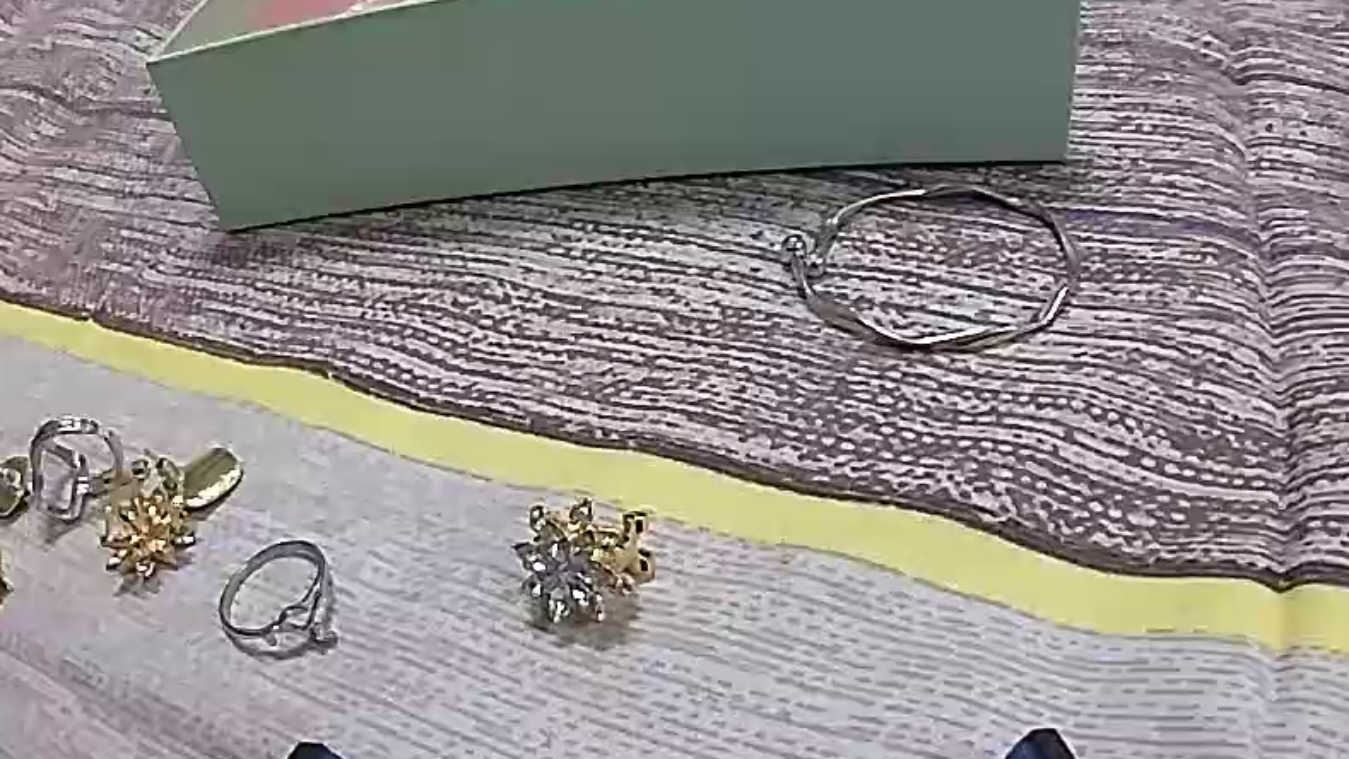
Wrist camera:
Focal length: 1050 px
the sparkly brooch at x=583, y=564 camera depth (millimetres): 148
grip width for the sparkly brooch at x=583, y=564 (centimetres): 1.9
